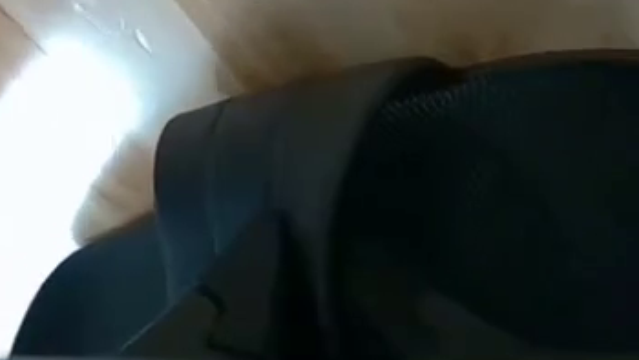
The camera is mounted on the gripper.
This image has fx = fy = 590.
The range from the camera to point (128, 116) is 17 cm.
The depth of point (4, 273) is 26 cm.
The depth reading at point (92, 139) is 18 cm.
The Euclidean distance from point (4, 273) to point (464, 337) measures 25 cm.
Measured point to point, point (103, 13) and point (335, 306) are 10 cm apart.
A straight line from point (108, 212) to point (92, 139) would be 4 cm long.
